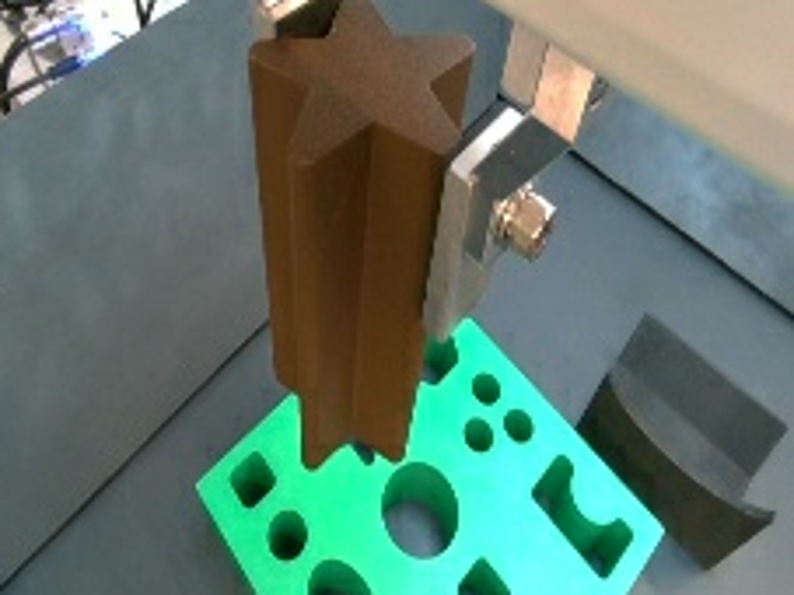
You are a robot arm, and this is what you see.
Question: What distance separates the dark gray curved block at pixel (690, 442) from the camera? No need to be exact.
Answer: 45 centimetres.

